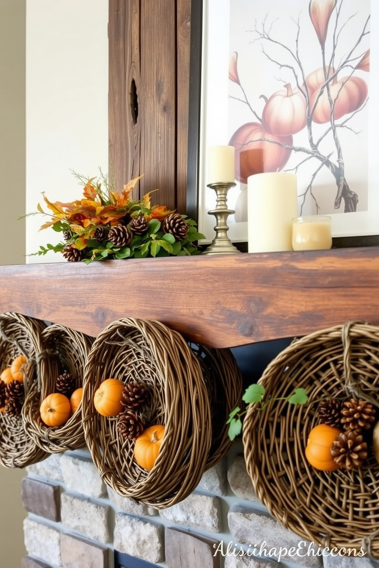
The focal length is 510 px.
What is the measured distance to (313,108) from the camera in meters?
0.89

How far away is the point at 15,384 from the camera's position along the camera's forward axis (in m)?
1.15

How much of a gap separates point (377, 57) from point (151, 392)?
0.69 meters

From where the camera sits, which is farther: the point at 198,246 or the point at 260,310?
the point at 198,246

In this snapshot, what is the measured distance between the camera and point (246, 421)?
730mm

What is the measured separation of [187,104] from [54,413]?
0.71 m

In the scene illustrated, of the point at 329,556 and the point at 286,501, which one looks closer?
the point at 286,501

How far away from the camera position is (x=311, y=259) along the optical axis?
0.71 metres

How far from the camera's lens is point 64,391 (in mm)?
1112

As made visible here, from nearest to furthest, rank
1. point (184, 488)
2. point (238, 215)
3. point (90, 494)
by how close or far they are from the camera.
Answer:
point (184, 488), point (238, 215), point (90, 494)

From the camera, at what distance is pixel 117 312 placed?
97 centimetres

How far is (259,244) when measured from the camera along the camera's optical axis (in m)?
0.86

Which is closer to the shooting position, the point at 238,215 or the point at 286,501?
the point at 286,501

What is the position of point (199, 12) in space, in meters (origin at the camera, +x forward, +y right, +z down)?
(1.04, 0.02, -0.56)

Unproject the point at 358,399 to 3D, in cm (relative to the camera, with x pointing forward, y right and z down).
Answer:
(70, 23, 16)

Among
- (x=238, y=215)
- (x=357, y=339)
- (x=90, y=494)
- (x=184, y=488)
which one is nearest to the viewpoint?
(x=357, y=339)

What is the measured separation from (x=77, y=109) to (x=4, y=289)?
19.6 inches

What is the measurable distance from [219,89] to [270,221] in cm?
34

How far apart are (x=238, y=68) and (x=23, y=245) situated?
1.62 meters

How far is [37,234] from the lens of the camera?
4.55 feet

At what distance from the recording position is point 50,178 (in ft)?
4.45

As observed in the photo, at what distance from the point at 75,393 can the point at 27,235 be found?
542 millimetres

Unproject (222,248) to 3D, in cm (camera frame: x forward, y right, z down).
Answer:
(94, 6, -7)
